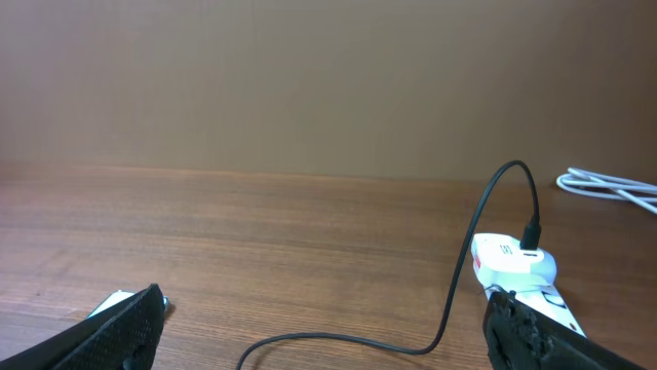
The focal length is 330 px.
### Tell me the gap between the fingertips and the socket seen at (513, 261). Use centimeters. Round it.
29 centimeters in a straight line.

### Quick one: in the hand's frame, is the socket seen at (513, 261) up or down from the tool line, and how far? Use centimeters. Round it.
Shift 13 centimeters down.

